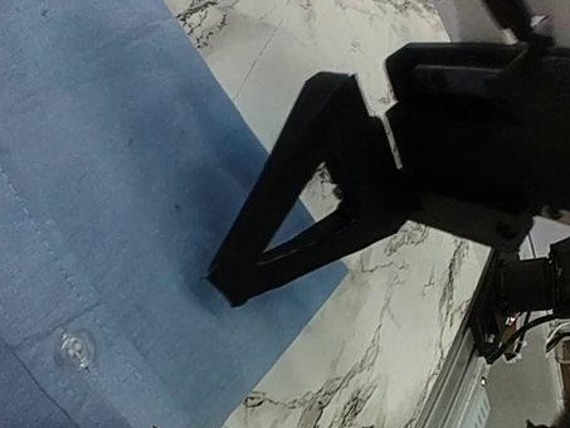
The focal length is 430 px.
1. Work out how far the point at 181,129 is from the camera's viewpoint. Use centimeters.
17.0 cm
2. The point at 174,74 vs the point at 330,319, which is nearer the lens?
the point at 174,74
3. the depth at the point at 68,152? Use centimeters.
13.4 cm
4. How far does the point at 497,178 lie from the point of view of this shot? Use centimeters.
12.4 cm
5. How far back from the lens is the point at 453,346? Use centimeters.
34.2 cm
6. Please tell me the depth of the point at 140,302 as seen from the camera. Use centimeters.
14.1 cm
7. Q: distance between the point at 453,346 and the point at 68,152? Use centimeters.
33.6 cm
